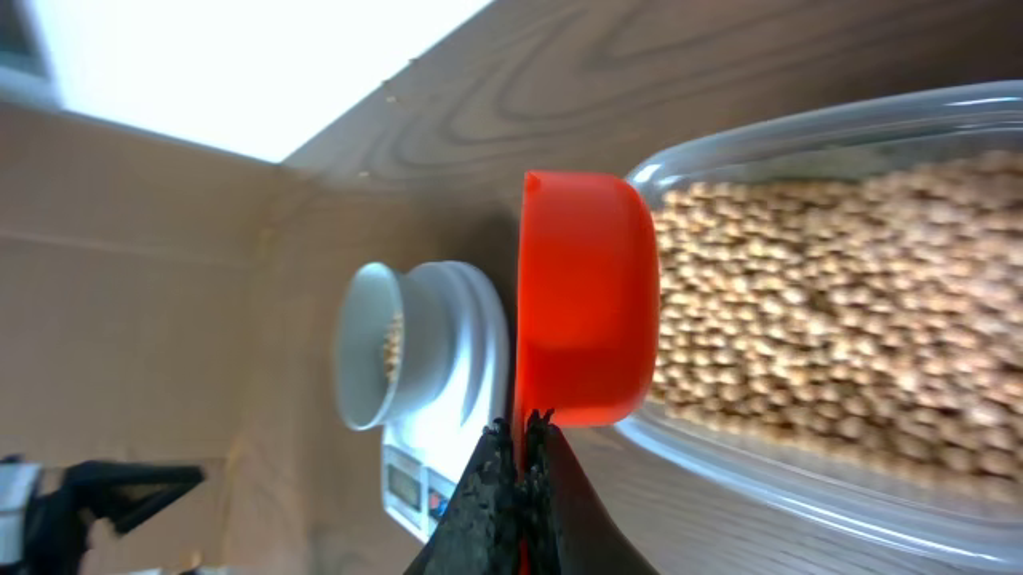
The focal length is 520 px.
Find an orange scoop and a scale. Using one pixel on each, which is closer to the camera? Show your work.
Orange scoop: at (587, 248), depth ≈ 10.3 cm
Scale: at (432, 438), depth ≈ 38.7 cm
Comparison: 10.3 < 38.7
Closer: orange scoop
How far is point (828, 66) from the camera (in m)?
0.226
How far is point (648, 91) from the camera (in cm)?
30.6
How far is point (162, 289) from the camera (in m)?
0.966
